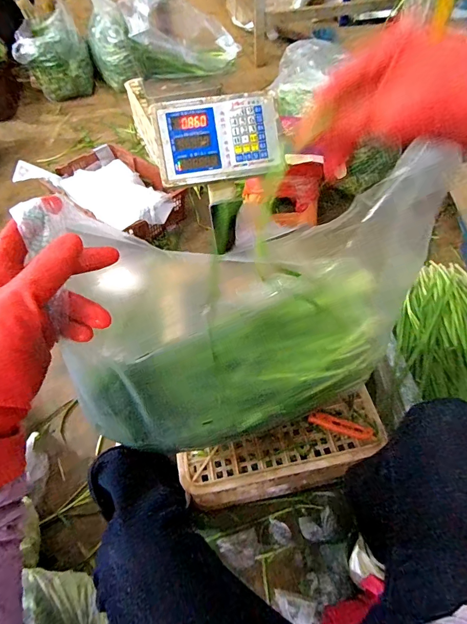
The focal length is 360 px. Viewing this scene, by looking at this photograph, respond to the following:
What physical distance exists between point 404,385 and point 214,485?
402 mm

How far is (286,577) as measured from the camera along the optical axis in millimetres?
678

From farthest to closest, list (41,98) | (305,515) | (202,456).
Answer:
(41,98)
(305,515)
(202,456)

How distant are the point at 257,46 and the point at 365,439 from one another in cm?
209.5

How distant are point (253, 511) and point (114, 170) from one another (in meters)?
1.180

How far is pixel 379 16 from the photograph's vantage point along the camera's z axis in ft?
5.887

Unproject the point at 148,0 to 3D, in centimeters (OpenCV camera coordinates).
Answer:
(-25.7, -93.5, 107.4)

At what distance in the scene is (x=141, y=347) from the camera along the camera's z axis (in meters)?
1.071

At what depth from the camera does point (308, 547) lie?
70.3 cm

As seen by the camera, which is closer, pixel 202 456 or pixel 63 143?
pixel 202 456

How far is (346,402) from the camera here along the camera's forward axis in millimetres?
707

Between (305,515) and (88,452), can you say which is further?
(88,452)

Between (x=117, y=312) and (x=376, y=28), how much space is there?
1.973 meters

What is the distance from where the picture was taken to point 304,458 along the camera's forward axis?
65.0 cm

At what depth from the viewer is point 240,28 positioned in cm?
220.4

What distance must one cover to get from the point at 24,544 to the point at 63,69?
197.2 centimetres

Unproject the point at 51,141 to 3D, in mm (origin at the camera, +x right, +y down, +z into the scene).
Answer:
(-816, -763, 1600)

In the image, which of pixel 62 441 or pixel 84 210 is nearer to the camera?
pixel 62 441

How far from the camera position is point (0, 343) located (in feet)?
0.675

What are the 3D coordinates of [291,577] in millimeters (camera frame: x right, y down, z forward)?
(109, 503, 678)

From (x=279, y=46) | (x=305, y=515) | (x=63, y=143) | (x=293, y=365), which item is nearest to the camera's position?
(x=293, y=365)

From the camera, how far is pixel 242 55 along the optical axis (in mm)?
1965

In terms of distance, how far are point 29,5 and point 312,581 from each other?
2.714 m
